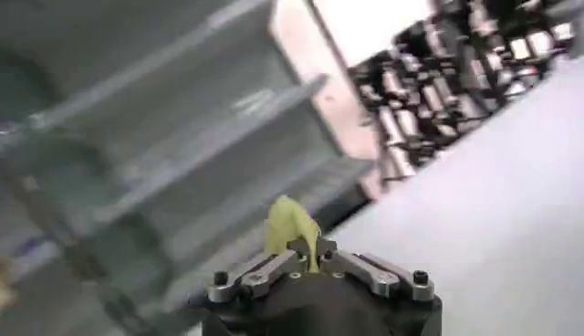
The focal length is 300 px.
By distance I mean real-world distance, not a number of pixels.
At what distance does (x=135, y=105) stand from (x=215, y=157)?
390 mm

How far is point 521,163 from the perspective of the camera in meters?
0.490

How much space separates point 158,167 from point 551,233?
132.7cm

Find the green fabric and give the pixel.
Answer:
[290,225]

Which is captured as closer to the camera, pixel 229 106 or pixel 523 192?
pixel 523 192

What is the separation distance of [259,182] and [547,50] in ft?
4.777

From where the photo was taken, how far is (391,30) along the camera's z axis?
5.748 ft

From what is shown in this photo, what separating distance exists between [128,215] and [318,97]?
997 millimetres

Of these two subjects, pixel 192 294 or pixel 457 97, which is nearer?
pixel 192 294

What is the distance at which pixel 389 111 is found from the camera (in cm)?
130.3

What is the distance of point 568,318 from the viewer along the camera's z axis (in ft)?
0.849

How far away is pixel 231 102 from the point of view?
1.382 metres

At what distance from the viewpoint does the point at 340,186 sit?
1102 millimetres

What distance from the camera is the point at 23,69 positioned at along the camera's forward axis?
1.187 m

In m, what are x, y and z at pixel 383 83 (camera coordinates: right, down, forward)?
(0.379, -0.368, 1.255)

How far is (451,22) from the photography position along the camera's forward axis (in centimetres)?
138.8

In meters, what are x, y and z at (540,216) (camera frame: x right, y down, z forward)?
(0.307, 0.056, 0.370)
